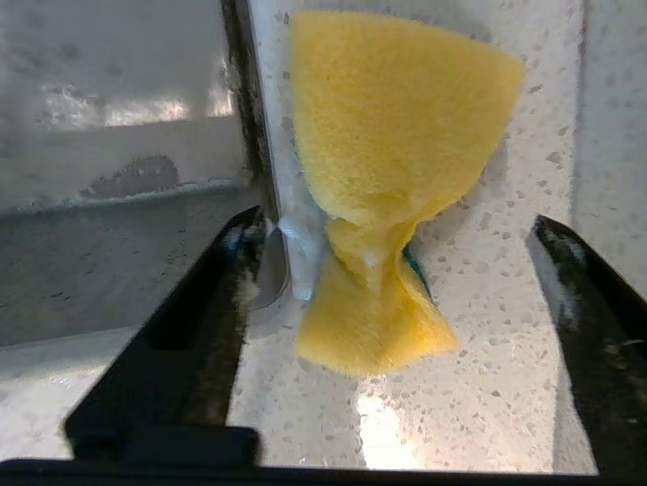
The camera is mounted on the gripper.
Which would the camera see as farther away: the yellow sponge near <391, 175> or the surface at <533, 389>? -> The surface at <533, 389> is the farther one.
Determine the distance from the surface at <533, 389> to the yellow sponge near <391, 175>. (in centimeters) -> approx 11.4 cm
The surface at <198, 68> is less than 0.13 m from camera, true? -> No
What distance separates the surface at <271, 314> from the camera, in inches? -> Roughly 5.9 in from the viewpoint.
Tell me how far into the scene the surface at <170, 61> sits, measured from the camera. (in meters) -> It's roughly 0.313 m from the lens.
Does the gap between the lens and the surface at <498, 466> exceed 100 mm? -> Yes
